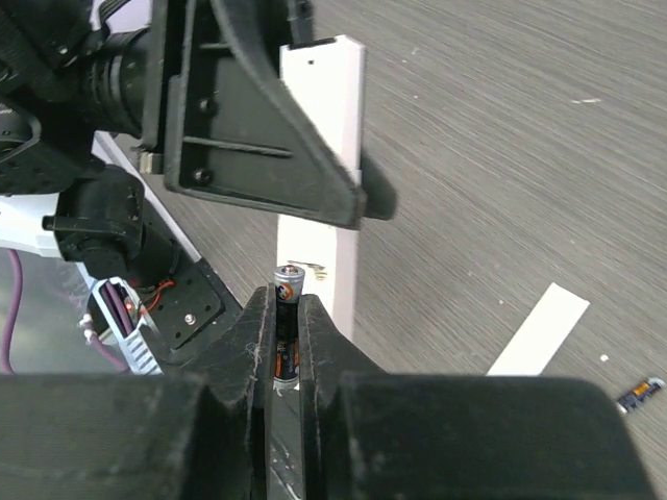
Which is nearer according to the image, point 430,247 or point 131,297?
point 430,247

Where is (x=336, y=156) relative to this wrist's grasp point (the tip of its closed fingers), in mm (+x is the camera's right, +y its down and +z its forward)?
(16, -53, 27)

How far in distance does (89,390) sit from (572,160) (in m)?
0.46

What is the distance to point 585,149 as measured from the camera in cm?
42.2

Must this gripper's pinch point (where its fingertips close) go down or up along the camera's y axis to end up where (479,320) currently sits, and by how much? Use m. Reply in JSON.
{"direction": "down", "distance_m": 0.041}

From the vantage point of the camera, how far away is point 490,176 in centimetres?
43.5

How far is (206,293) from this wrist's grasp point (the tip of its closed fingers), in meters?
0.33

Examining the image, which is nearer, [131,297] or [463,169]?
[463,169]

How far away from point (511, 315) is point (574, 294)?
0.05 m

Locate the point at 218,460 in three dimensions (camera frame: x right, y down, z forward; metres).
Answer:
(-0.012, 0.021, 0.044)

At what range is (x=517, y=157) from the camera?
435 millimetres

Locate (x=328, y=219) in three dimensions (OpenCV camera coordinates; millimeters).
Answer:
(-2, -12, 174)

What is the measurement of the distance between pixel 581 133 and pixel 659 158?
0.06 metres

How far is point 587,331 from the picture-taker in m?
0.36

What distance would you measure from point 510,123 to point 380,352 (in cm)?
25.6

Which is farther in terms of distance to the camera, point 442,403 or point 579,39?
point 579,39

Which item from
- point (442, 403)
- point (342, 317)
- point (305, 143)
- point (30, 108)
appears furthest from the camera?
point (30, 108)

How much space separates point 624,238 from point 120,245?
1.373 ft

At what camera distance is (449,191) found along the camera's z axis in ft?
1.44

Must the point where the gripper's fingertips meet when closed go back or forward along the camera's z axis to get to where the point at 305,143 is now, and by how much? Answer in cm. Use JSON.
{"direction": "forward", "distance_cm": 2.5}

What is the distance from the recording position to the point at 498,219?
16.38 inches

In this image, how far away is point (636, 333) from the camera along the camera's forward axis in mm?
352

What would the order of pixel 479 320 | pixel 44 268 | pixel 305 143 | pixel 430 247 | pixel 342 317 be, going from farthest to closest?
pixel 44 268, pixel 430 247, pixel 479 320, pixel 342 317, pixel 305 143

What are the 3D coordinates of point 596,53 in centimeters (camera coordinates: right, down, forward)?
(25.6, -19.2, 46.0)

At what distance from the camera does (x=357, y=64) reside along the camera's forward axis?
181 millimetres

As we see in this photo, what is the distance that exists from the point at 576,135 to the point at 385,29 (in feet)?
0.84

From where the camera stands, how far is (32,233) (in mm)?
341
